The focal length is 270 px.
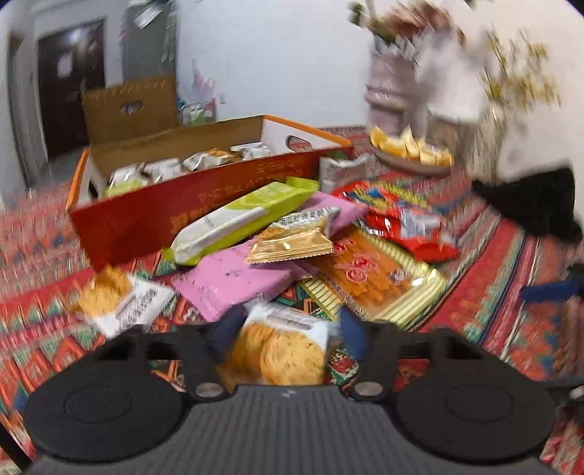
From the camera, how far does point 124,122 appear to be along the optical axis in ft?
2.697

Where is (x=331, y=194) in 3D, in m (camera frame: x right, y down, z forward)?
(0.048, -0.057, 0.309)

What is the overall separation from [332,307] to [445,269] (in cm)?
13.2

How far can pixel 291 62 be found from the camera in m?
1.022

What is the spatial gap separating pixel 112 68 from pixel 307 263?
462.4 cm

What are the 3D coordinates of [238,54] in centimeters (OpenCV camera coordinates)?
(-30.1, -110.9, 130.6)

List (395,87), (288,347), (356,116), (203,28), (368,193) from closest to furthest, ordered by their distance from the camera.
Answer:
1. (288,347)
2. (368,193)
3. (395,87)
4. (356,116)
5. (203,28)

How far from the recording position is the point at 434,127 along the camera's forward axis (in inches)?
21.89

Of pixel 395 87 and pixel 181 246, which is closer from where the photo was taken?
pixel 181 246

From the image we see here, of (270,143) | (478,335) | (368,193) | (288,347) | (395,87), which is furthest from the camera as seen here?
(395,87)

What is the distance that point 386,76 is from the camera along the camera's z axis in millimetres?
555

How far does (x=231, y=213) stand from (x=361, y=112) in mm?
805

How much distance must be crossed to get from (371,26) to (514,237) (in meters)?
0.569

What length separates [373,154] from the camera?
1.735 feet

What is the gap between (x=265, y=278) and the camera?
0.189 meters

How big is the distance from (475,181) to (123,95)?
1146 mm

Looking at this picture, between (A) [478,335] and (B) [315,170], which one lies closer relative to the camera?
(A) [478,335]

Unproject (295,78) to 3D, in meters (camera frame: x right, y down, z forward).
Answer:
(0.021, -0.724, 1.042)

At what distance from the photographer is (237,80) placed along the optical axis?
140.7 cm

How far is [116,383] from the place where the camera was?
5.3 centimetres

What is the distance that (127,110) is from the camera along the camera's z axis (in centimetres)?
82.4

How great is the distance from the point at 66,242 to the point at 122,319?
0.169 m

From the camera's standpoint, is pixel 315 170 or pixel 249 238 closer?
pixel 249 238
